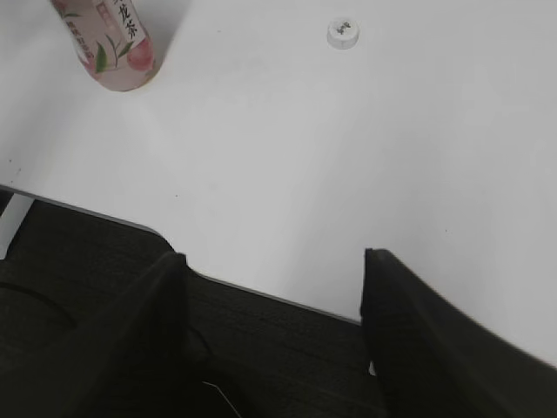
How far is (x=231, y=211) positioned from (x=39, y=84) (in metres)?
0.227

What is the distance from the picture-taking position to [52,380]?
6.4cm

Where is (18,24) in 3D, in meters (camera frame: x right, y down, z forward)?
(-0.263, -0.169, 0.432)

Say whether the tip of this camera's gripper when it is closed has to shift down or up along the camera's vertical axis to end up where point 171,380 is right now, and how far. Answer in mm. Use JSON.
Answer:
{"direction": "down", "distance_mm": 20}

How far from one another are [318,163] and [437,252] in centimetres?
11.8

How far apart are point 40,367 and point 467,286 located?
0.310m

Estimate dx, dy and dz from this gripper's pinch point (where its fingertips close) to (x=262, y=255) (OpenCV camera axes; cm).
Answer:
(-1.3, 2.4, 21.3)

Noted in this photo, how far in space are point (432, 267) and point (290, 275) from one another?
4.23 inches

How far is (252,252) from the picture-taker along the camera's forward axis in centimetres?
33.5

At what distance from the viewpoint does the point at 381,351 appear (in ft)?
0.339

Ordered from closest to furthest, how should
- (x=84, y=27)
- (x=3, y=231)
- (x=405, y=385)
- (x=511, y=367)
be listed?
(x=511, y=367)
(x=405, y=385)
(x=84, y=27)
(x=3, y=231)

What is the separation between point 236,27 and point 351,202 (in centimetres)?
21.2

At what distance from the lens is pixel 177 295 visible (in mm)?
106

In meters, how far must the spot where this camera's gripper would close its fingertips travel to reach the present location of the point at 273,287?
0.209

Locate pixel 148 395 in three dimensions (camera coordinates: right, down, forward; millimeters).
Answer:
(-27, 41, 87)

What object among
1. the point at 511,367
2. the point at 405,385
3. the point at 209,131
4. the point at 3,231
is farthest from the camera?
the point at 3,231

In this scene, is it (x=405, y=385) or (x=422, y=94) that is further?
(x=422, y=94)

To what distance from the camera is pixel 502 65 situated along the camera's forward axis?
39.1 cm

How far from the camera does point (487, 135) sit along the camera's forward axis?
365 mm

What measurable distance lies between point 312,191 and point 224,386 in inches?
33.07

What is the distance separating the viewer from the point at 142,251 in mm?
1180

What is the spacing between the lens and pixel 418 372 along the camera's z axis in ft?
0.264

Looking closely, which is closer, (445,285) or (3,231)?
(445,285)

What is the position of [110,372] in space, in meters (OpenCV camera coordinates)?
(-0.027, 0.028, 0.068)

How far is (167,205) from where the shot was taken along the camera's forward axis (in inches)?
13.92

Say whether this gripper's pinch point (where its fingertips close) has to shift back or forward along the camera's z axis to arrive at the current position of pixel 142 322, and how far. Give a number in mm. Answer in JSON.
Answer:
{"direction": "back", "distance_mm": 37}

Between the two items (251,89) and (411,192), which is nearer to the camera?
(411,192)
